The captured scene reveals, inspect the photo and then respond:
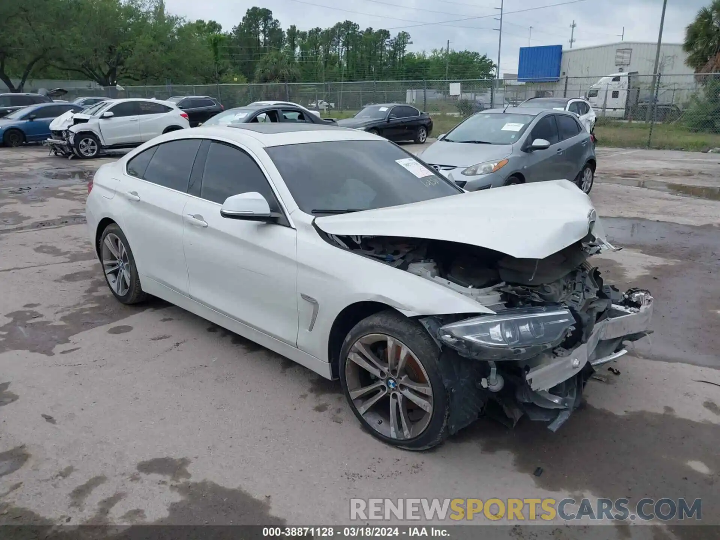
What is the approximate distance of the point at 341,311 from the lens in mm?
3381

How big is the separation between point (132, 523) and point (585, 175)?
999 centimetres

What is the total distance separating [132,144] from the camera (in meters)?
18.0

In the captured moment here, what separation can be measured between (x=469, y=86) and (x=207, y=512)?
27346 millimetres

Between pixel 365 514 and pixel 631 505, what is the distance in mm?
1318

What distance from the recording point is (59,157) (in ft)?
59.0

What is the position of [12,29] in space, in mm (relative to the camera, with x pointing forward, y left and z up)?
(38188, 22717, 15754)

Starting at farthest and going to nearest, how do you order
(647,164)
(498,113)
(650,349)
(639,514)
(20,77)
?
1. (20,77)
2. (647,164)
3. (498,113)
4. (650,349)
5. (639,514)

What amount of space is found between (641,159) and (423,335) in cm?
1689

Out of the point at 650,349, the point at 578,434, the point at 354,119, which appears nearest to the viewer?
the point at 578,434

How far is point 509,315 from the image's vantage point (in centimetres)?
299

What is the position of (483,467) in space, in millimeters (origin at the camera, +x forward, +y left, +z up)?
(3182, -675, -1074)

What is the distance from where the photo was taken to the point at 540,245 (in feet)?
10.1

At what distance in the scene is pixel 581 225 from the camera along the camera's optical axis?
3.32 meters

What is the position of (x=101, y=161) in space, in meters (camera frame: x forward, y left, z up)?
(17.17, 7.59, 3.19)

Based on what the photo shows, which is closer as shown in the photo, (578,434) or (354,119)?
(578,434)

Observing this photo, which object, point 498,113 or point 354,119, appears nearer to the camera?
point 498,113

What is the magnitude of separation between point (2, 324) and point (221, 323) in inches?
86.0

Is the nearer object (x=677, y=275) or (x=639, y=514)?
(x=639, y=514)

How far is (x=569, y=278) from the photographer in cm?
361

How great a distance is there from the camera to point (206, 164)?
448cm

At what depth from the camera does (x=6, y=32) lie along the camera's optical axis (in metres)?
38.2

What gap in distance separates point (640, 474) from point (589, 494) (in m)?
0.36
